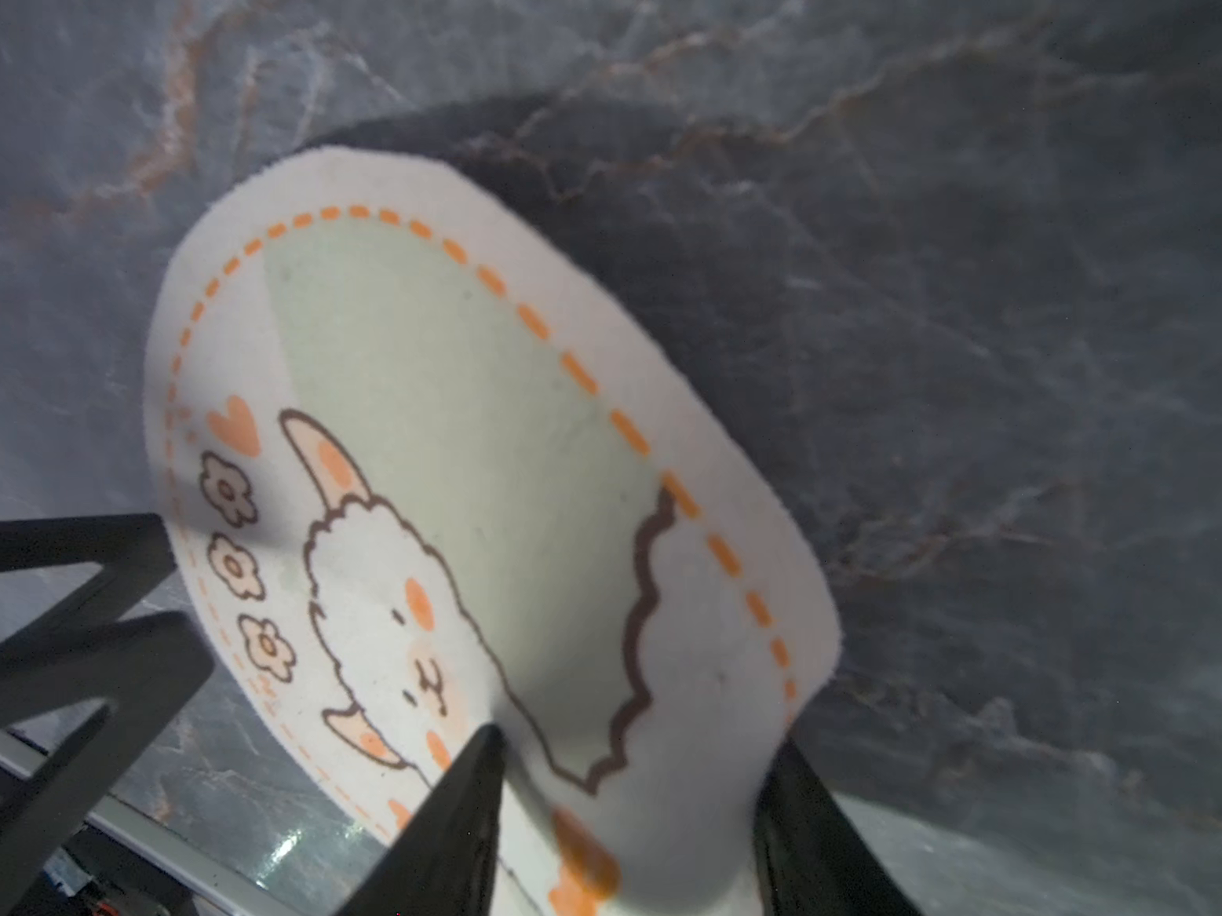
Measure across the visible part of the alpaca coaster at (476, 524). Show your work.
Actual size ≈ 14.6 cm
Opposite edges: (202, 219), (757, 898)
Size in pixels = √((757 − 202)² + (898 − 219)²) = 877 px
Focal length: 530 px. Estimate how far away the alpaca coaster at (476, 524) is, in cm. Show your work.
Depth = focal length × actual size ÷ size in pixels = 530 × 14.6 ÷ 877 = 8.8 cm
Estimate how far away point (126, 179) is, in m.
0.100
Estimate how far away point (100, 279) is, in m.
0.113
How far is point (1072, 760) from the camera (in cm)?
7.7
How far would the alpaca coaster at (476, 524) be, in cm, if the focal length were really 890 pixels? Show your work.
Depth = focal length × actual size ÷ size in pixels = 890 × 14.6 ÷ 877 = 14.8 cm
